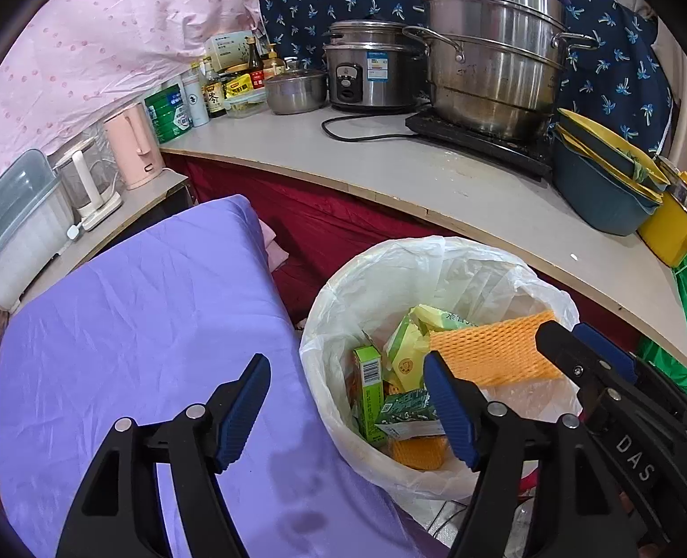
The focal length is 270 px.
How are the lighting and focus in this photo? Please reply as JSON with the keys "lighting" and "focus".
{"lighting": "bright and fairly even", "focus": "mostly sharp"}
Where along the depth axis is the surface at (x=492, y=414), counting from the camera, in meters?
0.068 m
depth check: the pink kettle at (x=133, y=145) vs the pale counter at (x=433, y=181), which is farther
the pink kettle
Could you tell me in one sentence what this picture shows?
A robot's or hand-held device's black grippers reach over a lined bin holding packaging and an orange mesh-like item, with a covered table and a counter of cookware around it.
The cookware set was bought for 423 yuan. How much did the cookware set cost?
The cookware set cost 423 yuan.
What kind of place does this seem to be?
It looks like a kitchen or cooking area.
